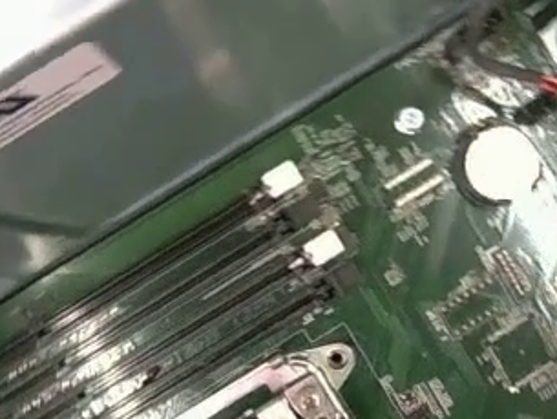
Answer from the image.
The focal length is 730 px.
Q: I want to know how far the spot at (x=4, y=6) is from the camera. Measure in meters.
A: Approximately 0.056 m.
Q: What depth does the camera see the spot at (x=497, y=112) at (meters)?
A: That's 0.206 m.
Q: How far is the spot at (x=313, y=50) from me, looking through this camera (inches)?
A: About 6.1 in from the camera.
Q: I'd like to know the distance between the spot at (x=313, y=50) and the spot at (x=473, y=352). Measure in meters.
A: ~0.100 m
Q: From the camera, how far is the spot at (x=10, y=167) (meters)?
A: 0.113 m, roughly.
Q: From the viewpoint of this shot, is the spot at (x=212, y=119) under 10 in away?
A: yes
